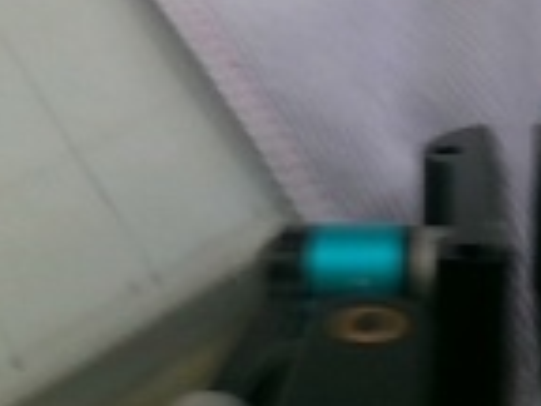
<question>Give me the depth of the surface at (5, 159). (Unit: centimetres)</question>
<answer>about 12.6 centimetres</answer>
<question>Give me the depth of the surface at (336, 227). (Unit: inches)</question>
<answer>about 3.3 inches</answer>
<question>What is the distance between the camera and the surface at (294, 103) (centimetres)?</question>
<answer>about 11.2 centimetres</answer>
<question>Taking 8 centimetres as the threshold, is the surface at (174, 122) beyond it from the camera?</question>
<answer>yep</answer>
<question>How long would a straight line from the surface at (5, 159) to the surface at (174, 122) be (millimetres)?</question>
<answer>about 24 millimetres</answer>
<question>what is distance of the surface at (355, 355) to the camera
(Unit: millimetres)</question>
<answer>about 66 millimetres</answer>
